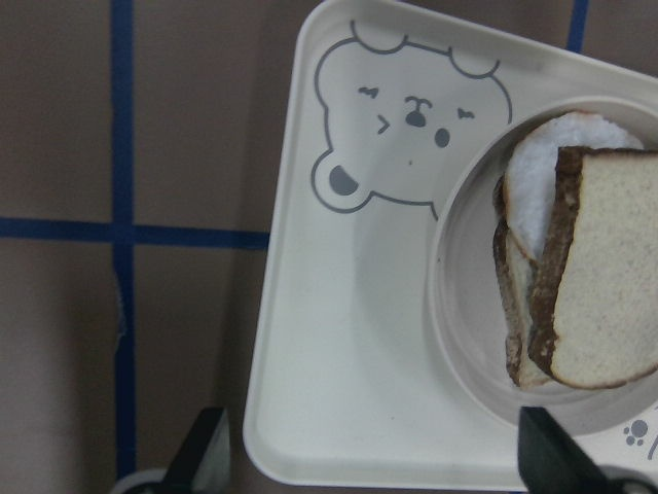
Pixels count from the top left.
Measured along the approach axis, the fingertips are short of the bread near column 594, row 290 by 9 centimeters.
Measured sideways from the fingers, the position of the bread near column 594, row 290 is 12 centimeters right.
